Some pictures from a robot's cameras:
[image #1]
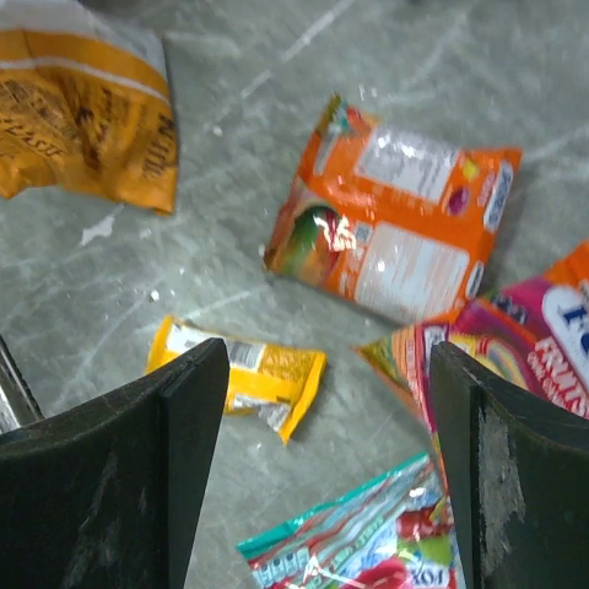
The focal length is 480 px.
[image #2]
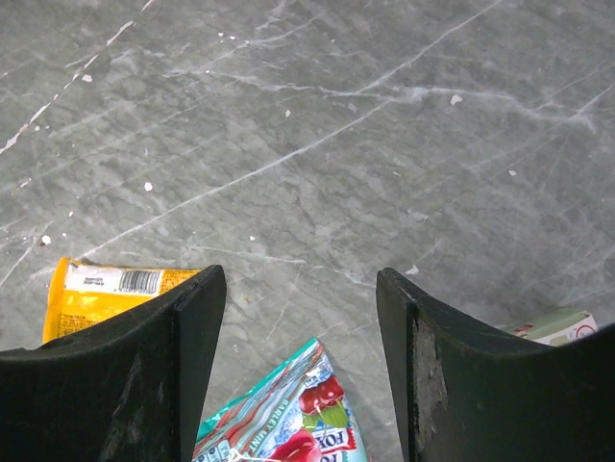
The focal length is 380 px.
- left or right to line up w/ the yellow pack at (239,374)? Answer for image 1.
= left
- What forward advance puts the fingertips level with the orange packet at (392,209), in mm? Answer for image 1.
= 155
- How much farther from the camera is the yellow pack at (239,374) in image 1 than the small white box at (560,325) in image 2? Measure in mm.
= 68
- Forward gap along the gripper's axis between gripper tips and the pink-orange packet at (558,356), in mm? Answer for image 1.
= 62
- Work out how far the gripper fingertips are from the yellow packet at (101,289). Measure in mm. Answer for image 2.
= 210
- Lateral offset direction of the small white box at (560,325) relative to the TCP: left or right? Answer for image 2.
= right
